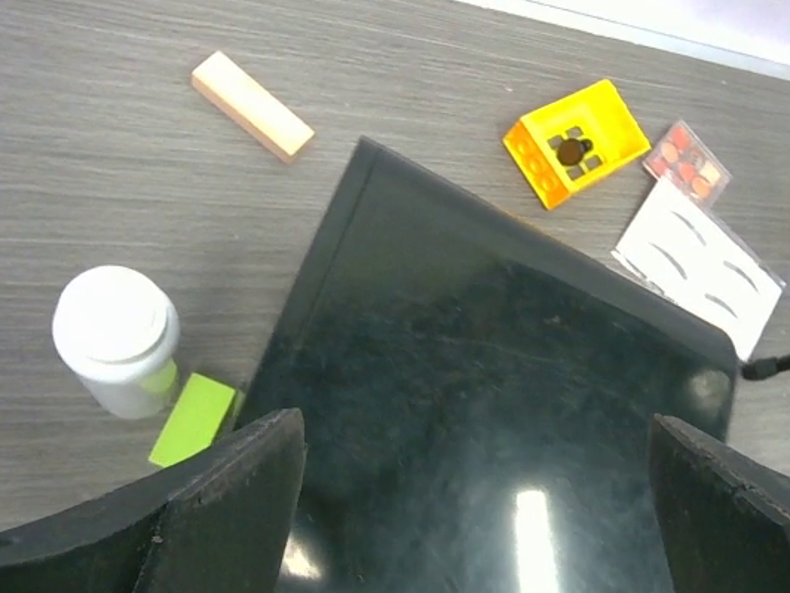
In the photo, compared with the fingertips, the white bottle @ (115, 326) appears higher.
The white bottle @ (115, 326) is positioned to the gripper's left.
